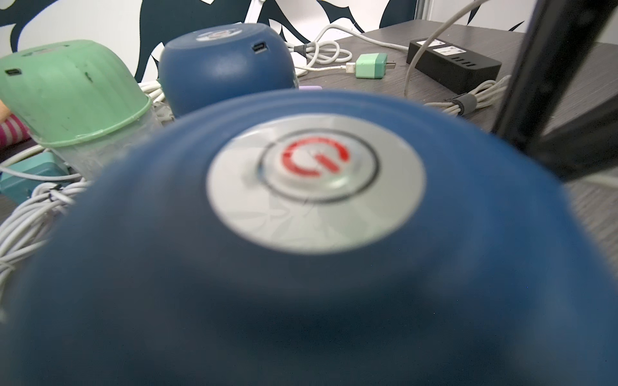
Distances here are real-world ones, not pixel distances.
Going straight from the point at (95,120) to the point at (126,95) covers 1.2 in.
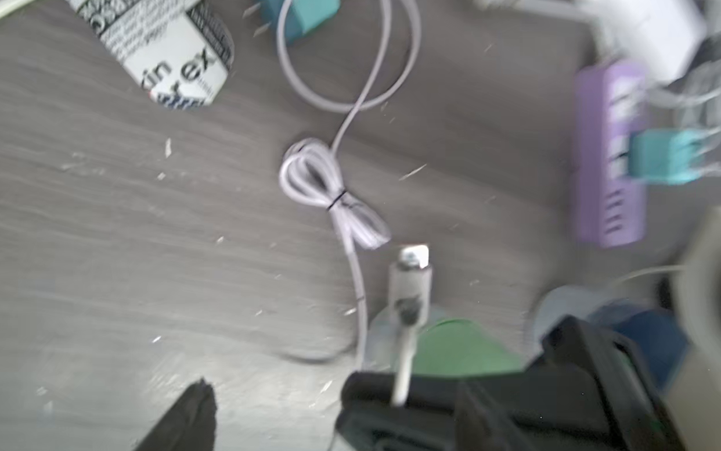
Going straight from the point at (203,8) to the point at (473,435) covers 9.0 in.
